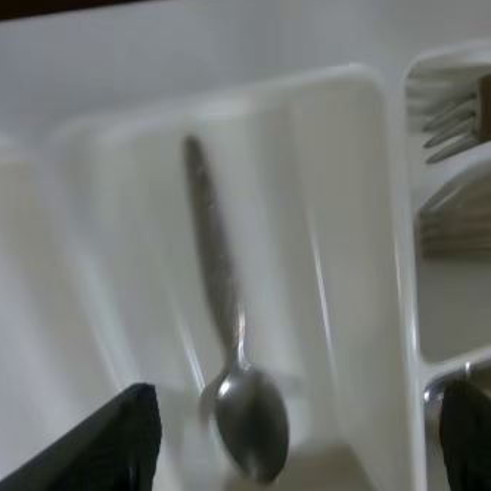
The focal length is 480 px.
If one person said the metal spoon at (251, 416) is left of the fork at (487, 111) and another said the fork at (487, 111) is left of the metal spoon at (251, 416), which claim would be wrong, the first claim or the second claim?
=> the second claim
In the camera image, which way does the gripper travel when it goes straight from the fork at (487, 111) over to the metal spoon at (251, 416): right or left?
=> left
